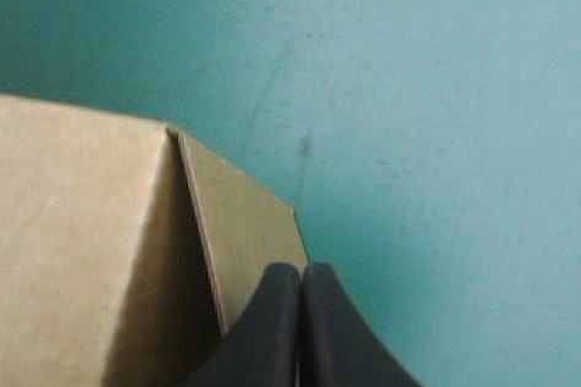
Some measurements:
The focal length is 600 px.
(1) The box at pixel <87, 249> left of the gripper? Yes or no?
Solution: Yes
